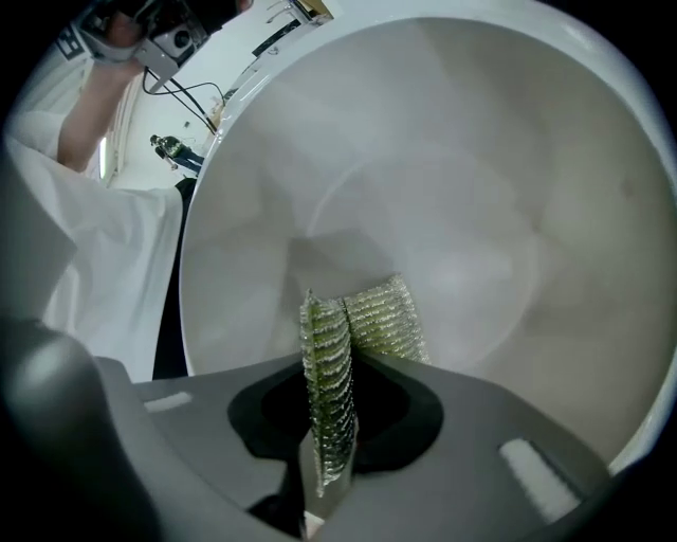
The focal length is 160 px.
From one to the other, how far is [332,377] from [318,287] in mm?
58

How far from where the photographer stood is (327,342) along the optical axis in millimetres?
81

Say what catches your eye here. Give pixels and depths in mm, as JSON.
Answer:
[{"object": "scrubber", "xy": [380, 317], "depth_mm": 105}]

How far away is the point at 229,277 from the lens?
112 mm

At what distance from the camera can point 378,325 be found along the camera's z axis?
0.103m

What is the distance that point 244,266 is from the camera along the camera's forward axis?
111 millimetres

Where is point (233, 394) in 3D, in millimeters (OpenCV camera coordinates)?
(-43, 51, 48)

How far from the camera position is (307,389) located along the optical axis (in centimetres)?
7.4

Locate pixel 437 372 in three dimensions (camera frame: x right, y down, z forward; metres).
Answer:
(0.049, 0.050, 0.063)

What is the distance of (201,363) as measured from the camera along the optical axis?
4.63 inches

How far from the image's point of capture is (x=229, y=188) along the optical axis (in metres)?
0.103

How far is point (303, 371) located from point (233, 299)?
8.2 centimetres

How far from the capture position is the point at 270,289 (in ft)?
0.368
